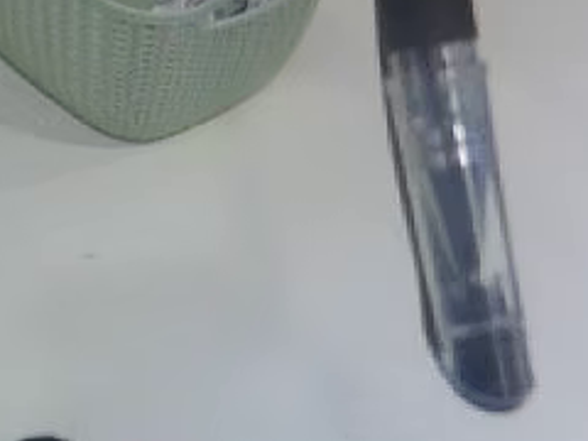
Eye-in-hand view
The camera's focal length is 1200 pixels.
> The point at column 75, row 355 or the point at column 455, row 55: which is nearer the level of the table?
The point at column 75, row 355 is lower.
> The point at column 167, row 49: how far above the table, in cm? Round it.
It's 7 cm up.
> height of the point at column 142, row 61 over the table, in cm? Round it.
Its height is 6 cm.
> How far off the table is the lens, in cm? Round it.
It's 41 cm up.
